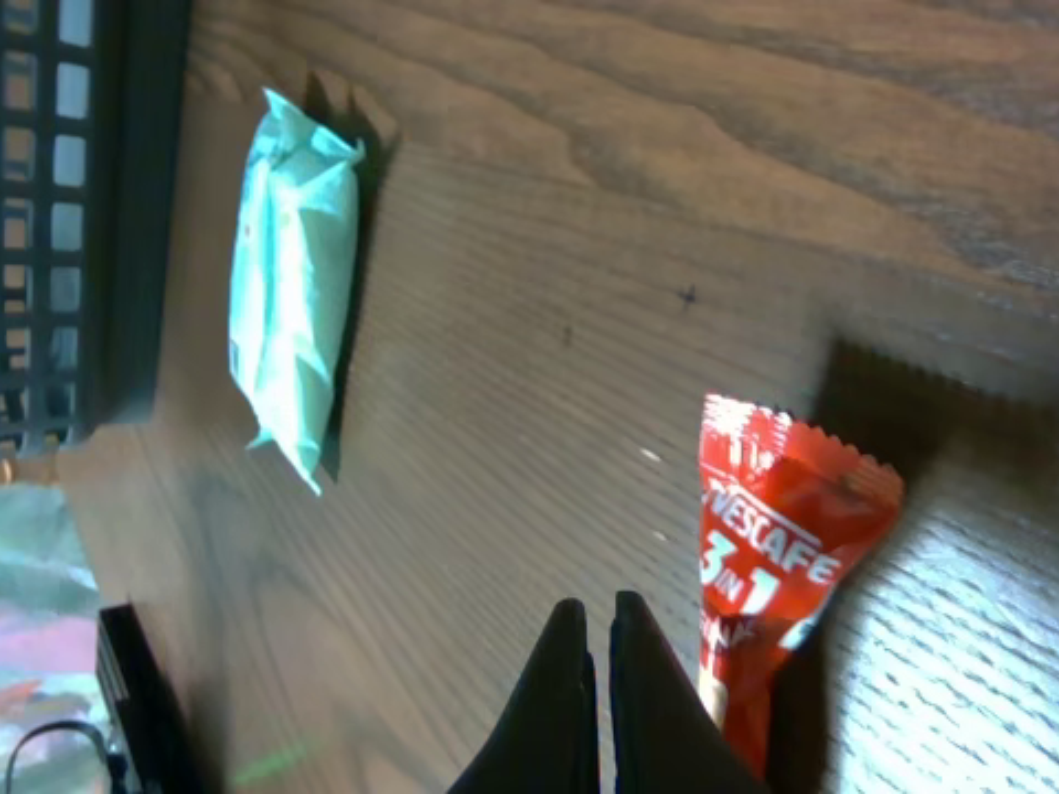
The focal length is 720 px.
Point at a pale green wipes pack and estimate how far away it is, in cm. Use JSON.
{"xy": [296, 228], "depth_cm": 23.1}
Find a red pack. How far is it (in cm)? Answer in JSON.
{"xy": [801, 497], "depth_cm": 11.1}
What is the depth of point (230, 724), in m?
0.379
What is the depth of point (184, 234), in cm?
40.8
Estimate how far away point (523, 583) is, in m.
0.192
